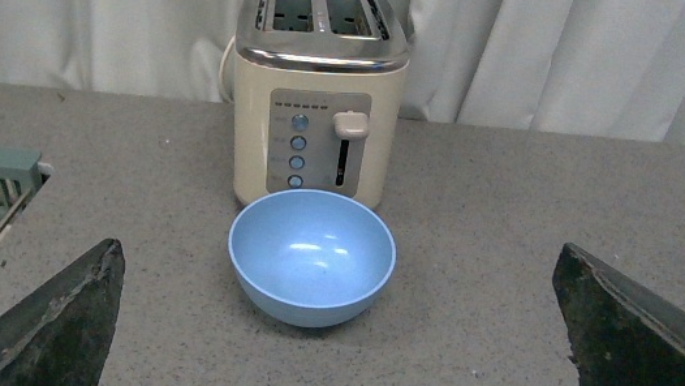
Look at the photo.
Operator: What is the forward (approach-axis) distance from the jaw tips to the toaster (mm)? Roughly is fine.
Robot: Looks like 318 millimeters.
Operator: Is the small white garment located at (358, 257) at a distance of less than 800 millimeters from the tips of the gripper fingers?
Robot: I can't find the small white garment in this picture.
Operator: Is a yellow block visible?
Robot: no
